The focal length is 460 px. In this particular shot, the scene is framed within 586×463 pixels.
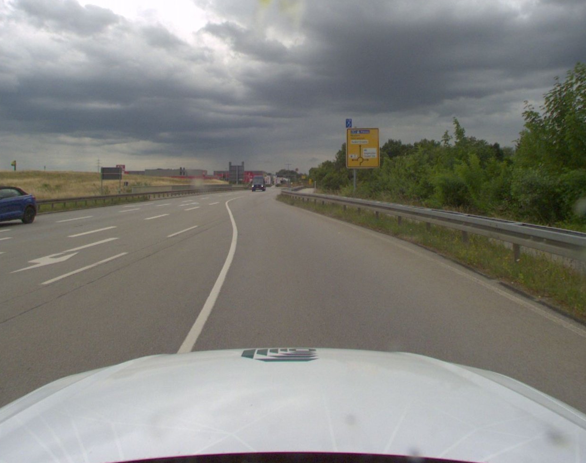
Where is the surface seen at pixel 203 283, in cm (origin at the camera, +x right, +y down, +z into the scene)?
(-137, 75, 695)

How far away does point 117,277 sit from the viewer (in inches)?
290

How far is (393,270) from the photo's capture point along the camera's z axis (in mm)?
7738

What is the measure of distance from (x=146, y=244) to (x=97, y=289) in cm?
453

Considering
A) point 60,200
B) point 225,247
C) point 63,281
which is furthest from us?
point 60,200

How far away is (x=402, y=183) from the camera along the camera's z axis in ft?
84.8

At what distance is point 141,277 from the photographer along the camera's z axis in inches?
288

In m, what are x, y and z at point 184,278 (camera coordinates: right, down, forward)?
(-1.74, 0.72, 7.30)

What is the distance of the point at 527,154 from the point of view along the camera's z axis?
1650 centimetres

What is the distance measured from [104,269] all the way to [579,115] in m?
13.1

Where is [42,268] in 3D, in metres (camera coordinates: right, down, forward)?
(-4.69, 0.66, 8.41)

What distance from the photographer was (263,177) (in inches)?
2974

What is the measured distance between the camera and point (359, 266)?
809 cm

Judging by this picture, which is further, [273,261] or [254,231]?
[254,231]

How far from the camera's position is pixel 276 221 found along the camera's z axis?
16.7 m

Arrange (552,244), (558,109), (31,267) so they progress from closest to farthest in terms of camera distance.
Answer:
1. (552,244)
2. (31,267)
3. (558,109)

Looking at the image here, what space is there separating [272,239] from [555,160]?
9597mm

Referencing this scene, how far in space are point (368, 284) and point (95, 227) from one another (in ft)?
39.3

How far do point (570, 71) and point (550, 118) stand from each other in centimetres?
217

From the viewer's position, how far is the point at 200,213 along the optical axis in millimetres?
22075

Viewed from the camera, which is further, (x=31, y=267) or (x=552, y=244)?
(x=31, y=267)

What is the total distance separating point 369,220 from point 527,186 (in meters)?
4.78

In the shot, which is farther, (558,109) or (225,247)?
(558,109)
